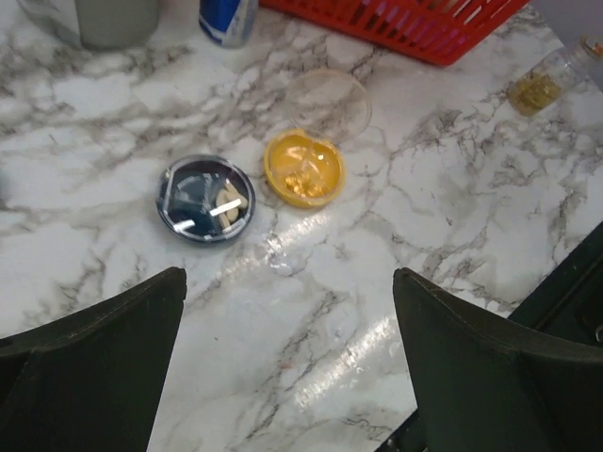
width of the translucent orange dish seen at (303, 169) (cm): 7
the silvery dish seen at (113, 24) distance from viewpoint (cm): 30
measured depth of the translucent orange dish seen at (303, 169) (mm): 332
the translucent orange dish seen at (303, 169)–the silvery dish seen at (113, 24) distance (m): 0.20
